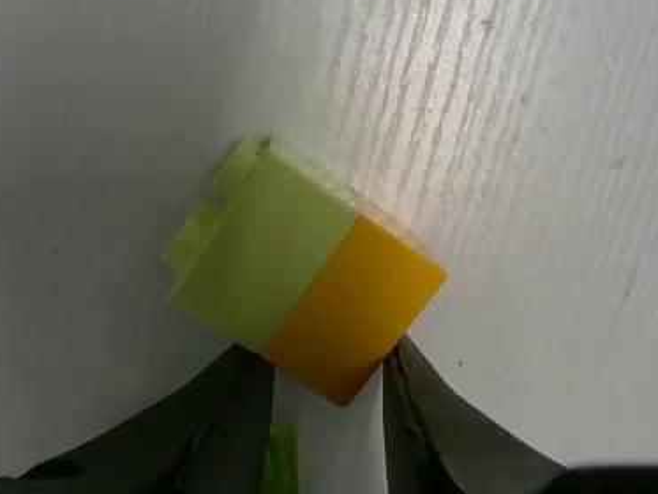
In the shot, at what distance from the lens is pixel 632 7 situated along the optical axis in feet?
0.467

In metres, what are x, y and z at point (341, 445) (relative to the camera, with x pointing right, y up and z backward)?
(0.003, -0.047, -0.164)

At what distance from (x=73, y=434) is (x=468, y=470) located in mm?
114

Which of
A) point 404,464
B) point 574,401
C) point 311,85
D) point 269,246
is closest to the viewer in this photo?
point 404,464

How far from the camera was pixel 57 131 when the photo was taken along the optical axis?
0.142 m

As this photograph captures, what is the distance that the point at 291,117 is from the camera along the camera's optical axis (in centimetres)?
14.4

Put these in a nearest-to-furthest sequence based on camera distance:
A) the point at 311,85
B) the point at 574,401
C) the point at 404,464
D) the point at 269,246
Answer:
the point at 404,464 → the point at 269,246 → the point at 311,85 → the point at 574,401

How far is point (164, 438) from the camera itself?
86 mm

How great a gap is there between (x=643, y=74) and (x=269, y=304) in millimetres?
94

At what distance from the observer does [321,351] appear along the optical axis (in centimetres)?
12.8

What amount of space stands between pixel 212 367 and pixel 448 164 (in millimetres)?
68

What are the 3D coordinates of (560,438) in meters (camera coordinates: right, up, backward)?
(0.057, -0.047, -0.167)

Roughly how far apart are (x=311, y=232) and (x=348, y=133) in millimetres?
32

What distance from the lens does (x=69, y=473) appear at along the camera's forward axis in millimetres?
71

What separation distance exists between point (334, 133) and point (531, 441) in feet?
0.294

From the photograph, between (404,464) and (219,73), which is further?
(219,73)

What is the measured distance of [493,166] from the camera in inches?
5.88

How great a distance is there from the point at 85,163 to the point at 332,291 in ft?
0.196

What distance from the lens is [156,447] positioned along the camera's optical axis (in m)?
0.083

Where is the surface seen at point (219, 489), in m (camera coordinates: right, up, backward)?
(-0.015, -0.033, -0.093)

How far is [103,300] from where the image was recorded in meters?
0.152

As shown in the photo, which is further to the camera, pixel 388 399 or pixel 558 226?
pixel 558 226
